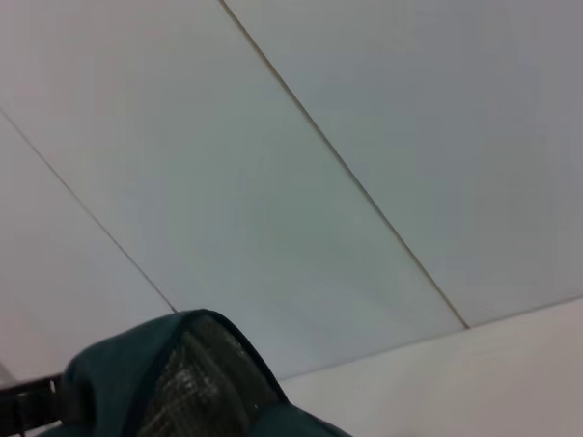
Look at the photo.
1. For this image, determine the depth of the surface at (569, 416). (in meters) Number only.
0.388
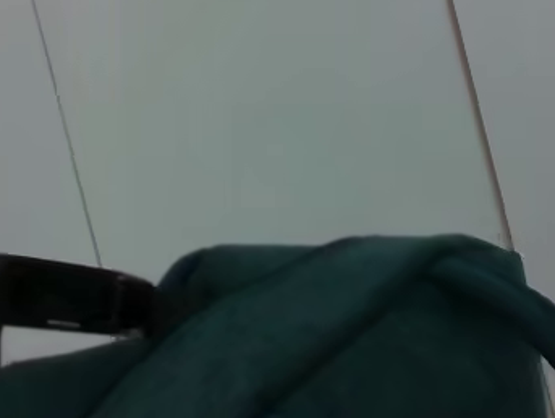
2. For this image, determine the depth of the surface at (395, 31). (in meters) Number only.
0.579
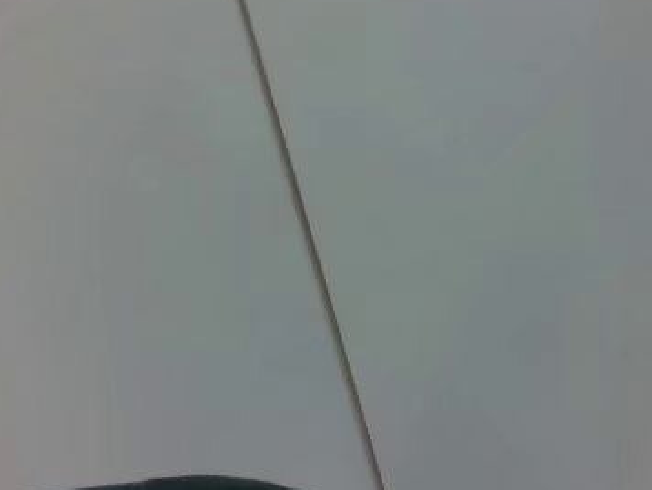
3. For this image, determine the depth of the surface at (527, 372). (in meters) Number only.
0.463
